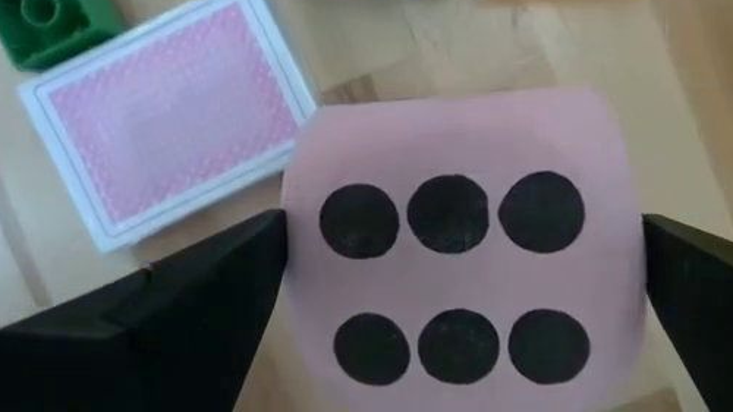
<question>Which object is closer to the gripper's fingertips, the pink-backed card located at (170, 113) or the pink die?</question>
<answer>the pink die</answer>
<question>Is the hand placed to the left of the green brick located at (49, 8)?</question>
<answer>no</answer>
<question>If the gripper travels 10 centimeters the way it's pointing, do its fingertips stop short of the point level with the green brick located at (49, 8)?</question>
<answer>no</answer>
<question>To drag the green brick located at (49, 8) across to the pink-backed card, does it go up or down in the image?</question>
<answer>down</answer>
